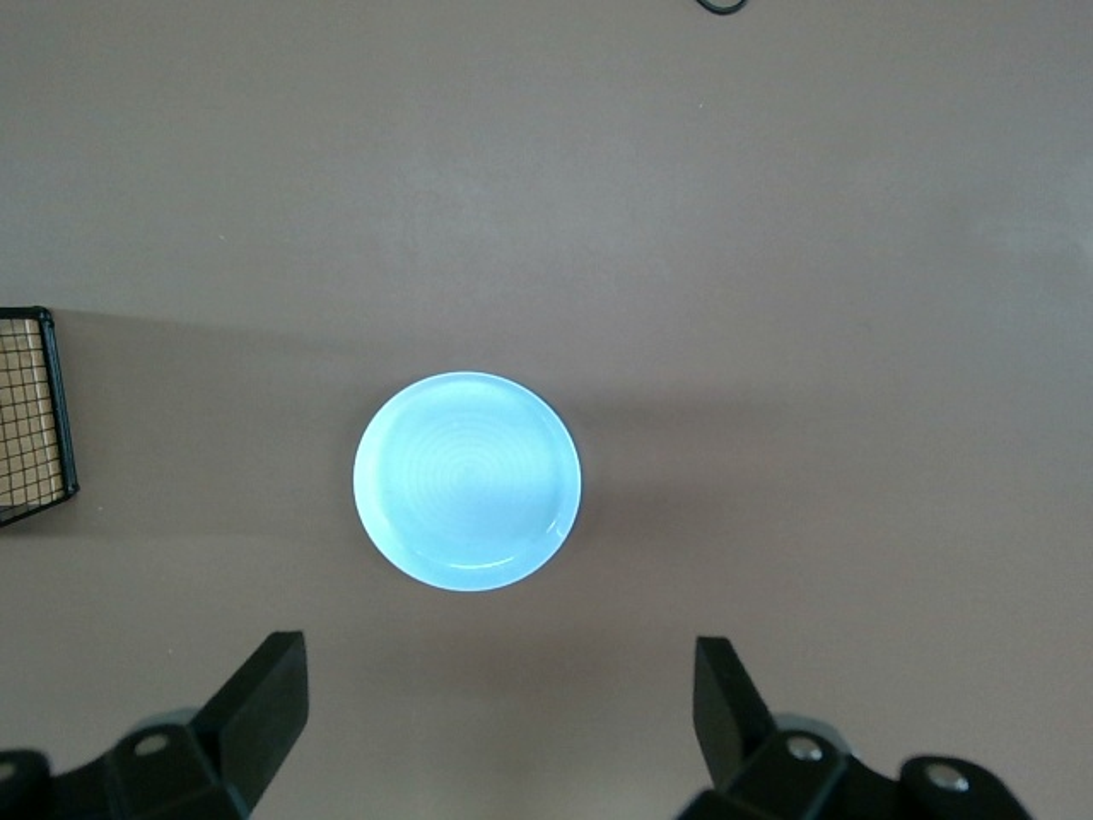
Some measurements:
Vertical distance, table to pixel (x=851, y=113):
0.00 m
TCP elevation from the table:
0.39 m
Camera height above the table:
0.54 m
